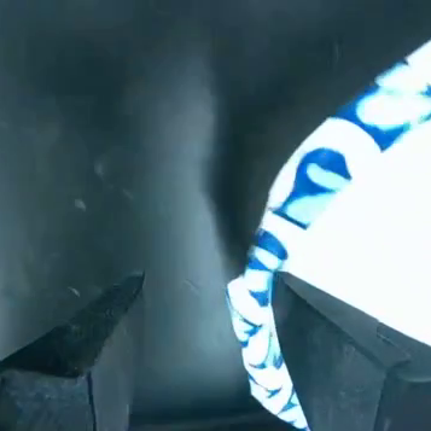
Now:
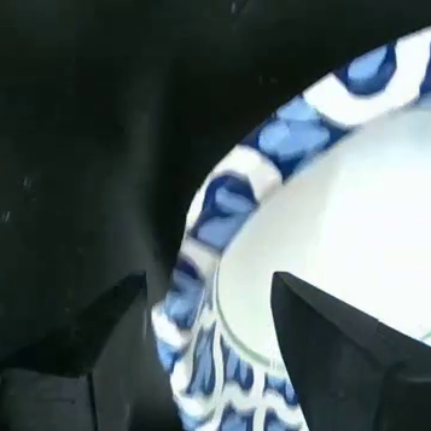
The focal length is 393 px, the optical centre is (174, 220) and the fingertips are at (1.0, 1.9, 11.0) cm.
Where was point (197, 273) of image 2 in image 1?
[278, 249]
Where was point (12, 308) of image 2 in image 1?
[84, 291]
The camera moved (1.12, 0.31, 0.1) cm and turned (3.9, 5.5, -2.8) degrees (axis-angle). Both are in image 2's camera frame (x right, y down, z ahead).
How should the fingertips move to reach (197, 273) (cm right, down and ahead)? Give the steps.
In image 1: (278, 249)
Lens distortion: small
Corrected for the turn = (278, 249) rotated by (-3.9, -5.5, 2.8) degrees = (237, 279)
Disparity in x = 237 - 197 = 40 px
Pixels from centre = 237 - 174 = 63 px
Depth = (focal length * move right - pixels from centre * move ahead) / disparity = (393 * 1.12 - 63 * 0.1) / 40 = (440.16 - 6.3) / 40 = 433.86 / 40 = 10.8 cm
Right of the camera = (x - centre x) * depth / focal length = (197 - 174) * 10.8 / 393 = 0.6 cm
Down from the camera = (y - centre y) * depth / focal length = (273 - 220) * 10.8 / 393 = 1.5 cm
Offset = (right, down, depth) - fingertips = (0.6, 1.5, 10.8) - (1.0, 1.9, 11.0) = (-0.4, -0.4, -0.2) cm
Would the fingertips close on that exact spot? yes
